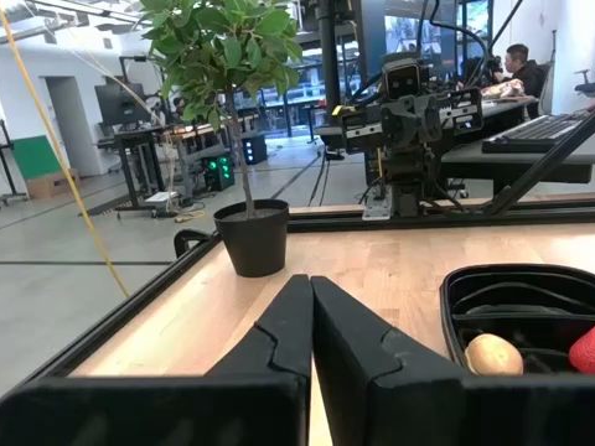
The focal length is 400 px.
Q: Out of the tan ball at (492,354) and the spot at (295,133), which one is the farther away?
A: spot at (295,133)
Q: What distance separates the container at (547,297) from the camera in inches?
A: 16.3
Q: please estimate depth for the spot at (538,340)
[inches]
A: 14.4
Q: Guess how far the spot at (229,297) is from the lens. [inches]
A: 22.3
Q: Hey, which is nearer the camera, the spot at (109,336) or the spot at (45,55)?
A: spot at (109,336)
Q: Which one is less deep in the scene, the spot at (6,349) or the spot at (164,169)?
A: spot at (6,349)
